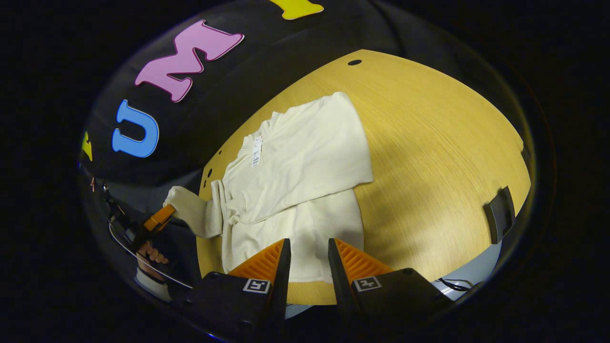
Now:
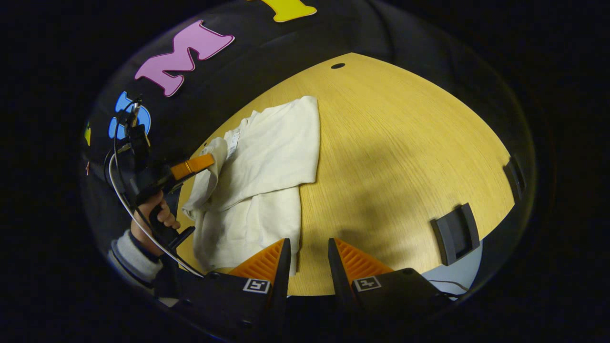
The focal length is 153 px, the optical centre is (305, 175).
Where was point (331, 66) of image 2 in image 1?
[348, 63]
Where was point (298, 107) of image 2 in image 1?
[332, 103]
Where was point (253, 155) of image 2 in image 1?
[287, 159]
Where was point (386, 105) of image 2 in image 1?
[420, 98]
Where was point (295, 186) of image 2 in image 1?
[351, 188]
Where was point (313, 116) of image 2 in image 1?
[352, 112]
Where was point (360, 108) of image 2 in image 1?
[396, 102]
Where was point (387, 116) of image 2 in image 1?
[425, 109]
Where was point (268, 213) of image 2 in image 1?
[323, 219]
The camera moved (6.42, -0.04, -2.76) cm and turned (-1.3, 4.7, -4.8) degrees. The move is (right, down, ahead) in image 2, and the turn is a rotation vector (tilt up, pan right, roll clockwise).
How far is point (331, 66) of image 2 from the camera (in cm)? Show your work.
Same point in image 1: (348, 63)
Lens distortion: too large to triangulate
Depth ~ 43.2 cm
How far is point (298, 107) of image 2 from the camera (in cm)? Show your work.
Same point in image 1: (332, 103)
Lens distortion: too large to triangulate
Depth ~ 33.0 cm
